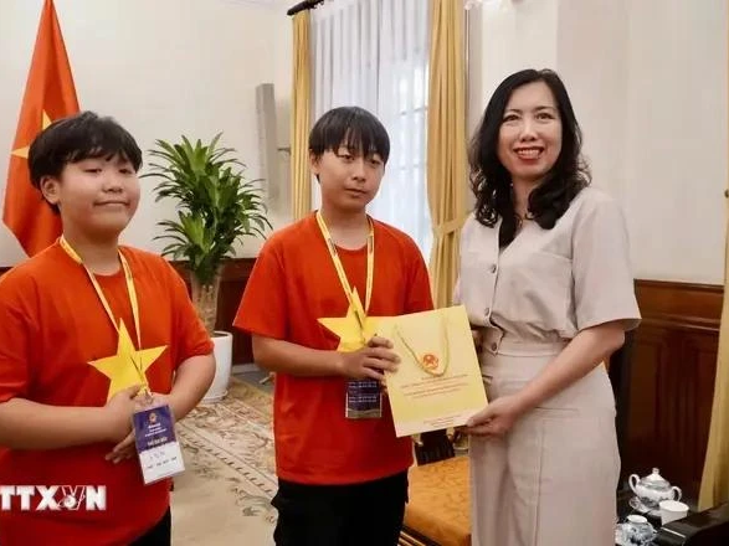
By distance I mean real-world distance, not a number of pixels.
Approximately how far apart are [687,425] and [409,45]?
8.08 ft

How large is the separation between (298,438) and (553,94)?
2.76 ft

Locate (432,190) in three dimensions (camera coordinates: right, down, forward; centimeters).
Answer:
(36, -44, 338)

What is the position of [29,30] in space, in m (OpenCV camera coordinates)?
(-2.31, -1.67, 4.30)

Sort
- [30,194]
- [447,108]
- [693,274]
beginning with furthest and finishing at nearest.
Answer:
[30,194] → [447,108] → [693,274]

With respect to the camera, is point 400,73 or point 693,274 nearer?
point 693,274

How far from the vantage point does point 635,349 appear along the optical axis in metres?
2.69

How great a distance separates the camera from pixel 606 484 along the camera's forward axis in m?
1.20

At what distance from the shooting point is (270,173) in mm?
5171

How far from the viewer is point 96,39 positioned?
4.54 m

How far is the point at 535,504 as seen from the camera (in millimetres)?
1193

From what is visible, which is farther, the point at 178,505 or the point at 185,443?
the point at 185,443

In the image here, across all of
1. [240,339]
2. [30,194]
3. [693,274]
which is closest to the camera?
[693,274]

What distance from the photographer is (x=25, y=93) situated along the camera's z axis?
4.01 metres

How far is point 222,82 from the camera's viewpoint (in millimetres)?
5079

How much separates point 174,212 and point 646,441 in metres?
3.69

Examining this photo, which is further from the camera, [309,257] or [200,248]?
[200,248]

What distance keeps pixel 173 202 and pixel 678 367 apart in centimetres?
375

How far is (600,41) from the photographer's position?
2761 millimetres

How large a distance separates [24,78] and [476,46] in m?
3.12

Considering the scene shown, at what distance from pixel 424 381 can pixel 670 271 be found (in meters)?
1.83

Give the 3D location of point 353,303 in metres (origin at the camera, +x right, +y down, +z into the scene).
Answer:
(-0.02, 0.06, 1.29)

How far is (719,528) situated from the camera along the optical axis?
48.7 inches
